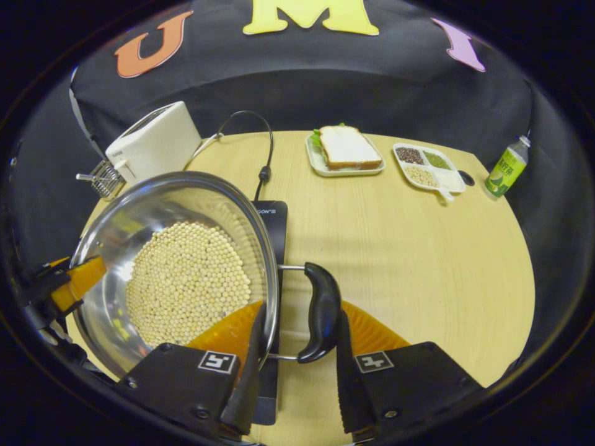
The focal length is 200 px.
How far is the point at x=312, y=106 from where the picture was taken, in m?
0.488 meters.
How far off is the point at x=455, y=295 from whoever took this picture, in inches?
8.5 inches.
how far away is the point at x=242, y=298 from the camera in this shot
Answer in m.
0.185 meters.
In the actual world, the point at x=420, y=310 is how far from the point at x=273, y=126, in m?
0.623 meters.
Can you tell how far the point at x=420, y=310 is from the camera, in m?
0.214 meters.
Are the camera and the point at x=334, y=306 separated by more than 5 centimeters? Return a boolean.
True
